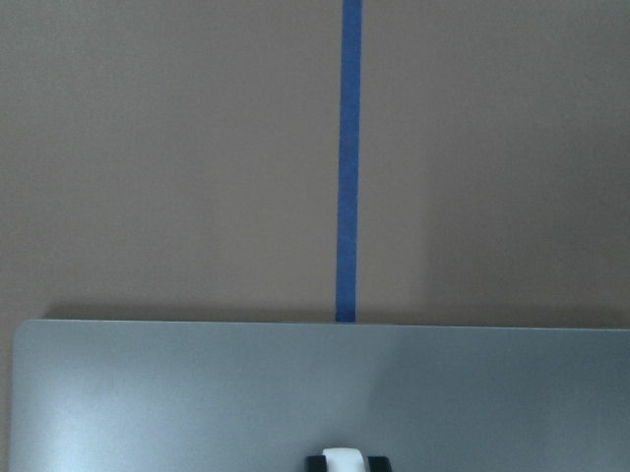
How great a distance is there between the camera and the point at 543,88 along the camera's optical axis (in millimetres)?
231

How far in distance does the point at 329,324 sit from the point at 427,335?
0.047 metres

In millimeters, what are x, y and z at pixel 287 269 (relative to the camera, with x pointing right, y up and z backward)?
(-14, -16, -229)

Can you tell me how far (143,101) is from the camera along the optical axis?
0.234m

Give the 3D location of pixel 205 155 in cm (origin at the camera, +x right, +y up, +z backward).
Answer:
(-5.6, 4.2, -23.2)

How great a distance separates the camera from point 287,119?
233 millimetres

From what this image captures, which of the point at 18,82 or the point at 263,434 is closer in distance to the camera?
the point at 263,434

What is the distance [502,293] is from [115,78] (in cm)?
22.4

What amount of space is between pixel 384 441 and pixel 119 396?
0.125 metres

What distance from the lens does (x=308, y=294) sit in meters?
0.228

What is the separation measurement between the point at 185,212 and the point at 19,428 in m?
0.127

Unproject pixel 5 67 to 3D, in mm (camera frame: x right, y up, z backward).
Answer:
(-161, 89, -236)

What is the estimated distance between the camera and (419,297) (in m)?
0.227

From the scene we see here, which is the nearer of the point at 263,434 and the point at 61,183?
the point at 263,434

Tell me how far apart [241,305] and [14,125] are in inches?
5.89

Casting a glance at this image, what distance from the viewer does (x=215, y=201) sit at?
0.231 metres

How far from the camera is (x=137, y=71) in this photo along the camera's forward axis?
0.235 metres

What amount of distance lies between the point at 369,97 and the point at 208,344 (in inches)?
5.73

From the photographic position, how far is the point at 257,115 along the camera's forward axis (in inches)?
9.17

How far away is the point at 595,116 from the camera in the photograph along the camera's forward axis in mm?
230
